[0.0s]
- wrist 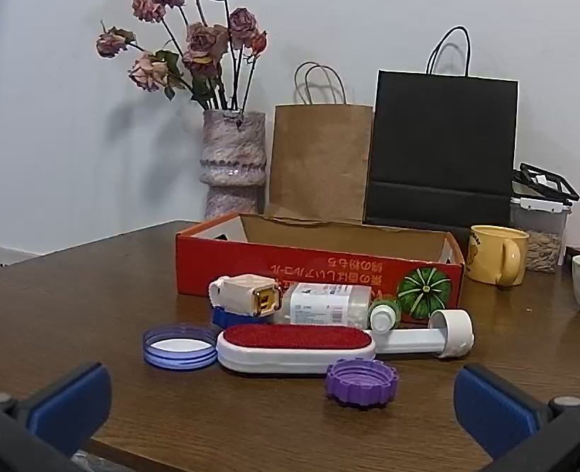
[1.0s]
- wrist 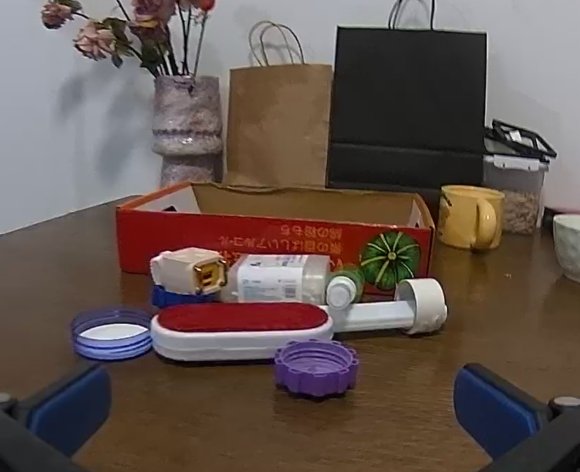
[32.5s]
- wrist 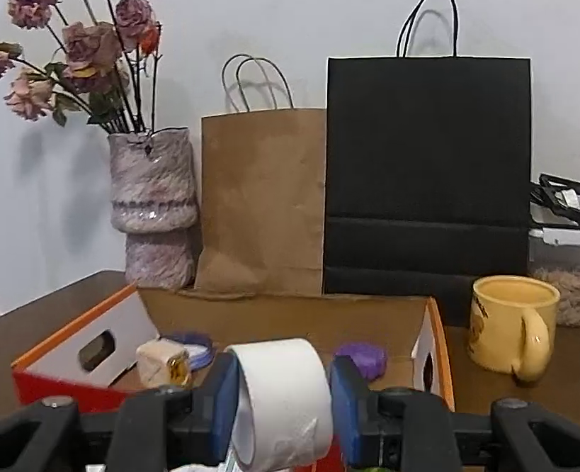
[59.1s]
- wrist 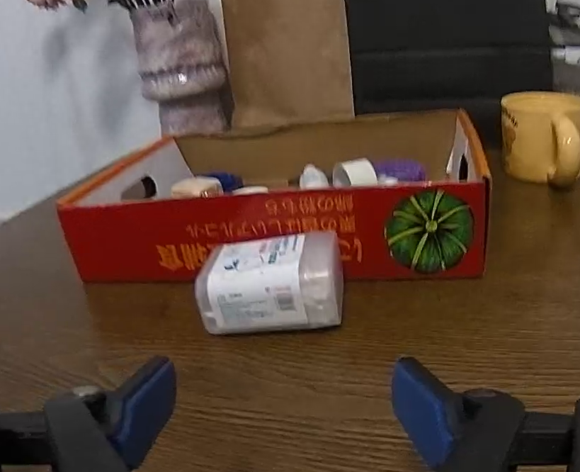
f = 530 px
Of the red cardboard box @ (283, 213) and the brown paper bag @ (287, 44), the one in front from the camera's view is the red cardboard box.
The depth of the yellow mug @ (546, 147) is 466 millimeters.
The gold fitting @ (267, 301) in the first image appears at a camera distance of 492 millimeters.
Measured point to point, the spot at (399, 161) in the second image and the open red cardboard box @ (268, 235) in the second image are 389 millimeters apart.
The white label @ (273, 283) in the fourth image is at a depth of 296 millimeters.
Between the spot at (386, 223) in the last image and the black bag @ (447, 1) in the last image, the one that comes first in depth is the spot at (386, 223) in the last image.
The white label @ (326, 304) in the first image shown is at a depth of 491 millimeters.
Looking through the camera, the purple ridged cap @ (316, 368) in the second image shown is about 320 millimeters away.
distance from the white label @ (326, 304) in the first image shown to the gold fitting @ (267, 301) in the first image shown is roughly 56 millimeters
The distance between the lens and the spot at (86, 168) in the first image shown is 1257 millimeters.
